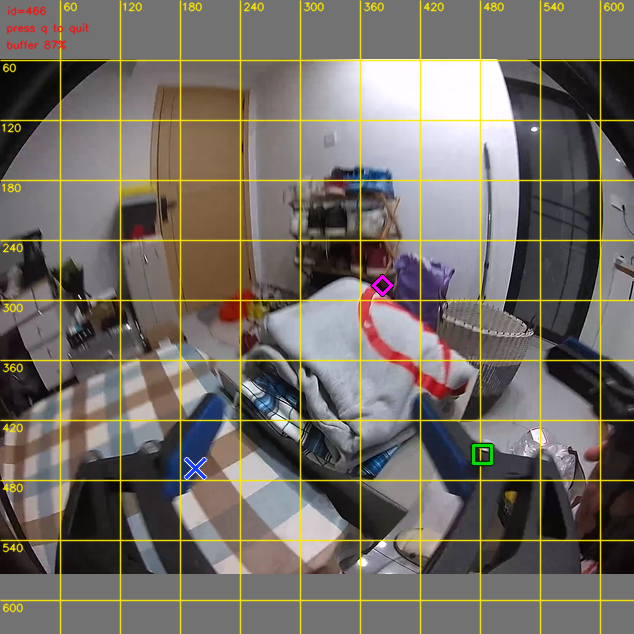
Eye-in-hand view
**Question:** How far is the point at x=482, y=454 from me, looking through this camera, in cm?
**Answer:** About 6.0 cm.

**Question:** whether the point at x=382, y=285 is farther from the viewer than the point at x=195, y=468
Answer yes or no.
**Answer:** yes

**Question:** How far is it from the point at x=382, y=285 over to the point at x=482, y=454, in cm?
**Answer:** Around 129.5 cm.

